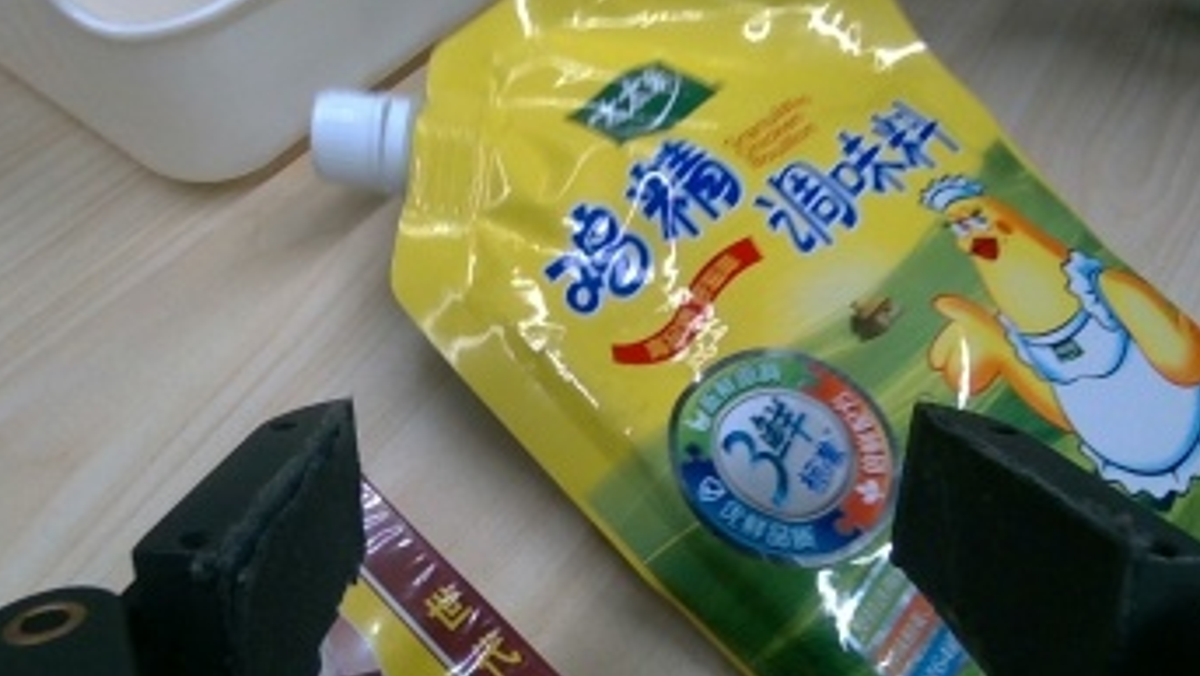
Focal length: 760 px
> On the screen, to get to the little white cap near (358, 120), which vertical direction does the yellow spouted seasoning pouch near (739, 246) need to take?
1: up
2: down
1
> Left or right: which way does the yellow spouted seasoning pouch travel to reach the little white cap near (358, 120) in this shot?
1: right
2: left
2
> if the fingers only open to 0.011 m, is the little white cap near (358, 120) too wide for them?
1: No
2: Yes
2
